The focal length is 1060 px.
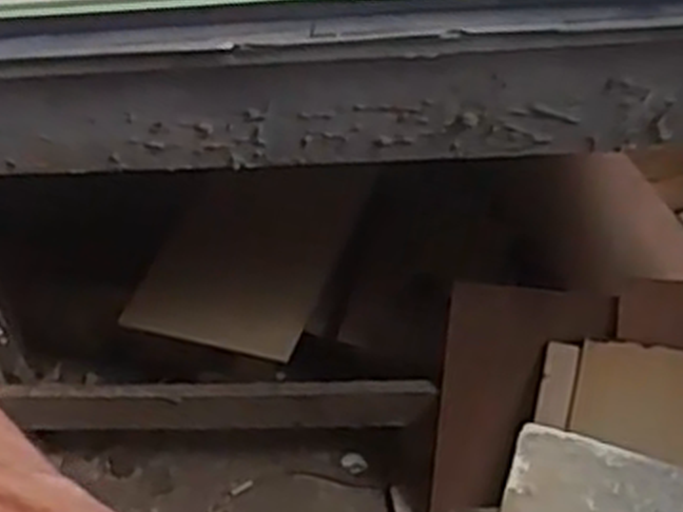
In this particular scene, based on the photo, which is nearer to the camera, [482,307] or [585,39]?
[585,39]

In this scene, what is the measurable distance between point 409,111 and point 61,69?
0.278 metres

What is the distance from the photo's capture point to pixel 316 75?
0.820 metres

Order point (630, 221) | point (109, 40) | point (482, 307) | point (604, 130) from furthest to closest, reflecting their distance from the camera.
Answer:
point (630, 221) > point (482, 307) > point (604, 130) > point (109, 40)

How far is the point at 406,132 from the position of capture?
0.883m

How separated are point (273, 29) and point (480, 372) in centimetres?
56.1

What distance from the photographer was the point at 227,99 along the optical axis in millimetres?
844

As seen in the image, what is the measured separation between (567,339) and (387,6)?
0.515 m

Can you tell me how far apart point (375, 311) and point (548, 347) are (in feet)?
0.755

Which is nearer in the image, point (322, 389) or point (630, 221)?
point (322, 389)

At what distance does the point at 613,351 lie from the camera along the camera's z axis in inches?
45.14

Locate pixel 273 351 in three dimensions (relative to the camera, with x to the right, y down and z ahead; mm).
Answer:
(-84, 115, 1294)

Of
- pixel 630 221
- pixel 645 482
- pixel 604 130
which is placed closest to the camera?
pixel 645 482

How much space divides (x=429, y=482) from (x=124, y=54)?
27.15 inches

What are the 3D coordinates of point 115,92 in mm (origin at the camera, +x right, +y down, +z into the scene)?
(-179, -130, 834)

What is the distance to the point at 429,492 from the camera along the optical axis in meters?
1.275

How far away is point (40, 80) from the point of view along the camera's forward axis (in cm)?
82.8

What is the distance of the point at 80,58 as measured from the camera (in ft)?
2.646

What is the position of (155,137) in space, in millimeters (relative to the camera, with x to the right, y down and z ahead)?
(-156, -99, 881)

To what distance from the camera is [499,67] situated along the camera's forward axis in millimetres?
827

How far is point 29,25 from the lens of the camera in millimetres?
791
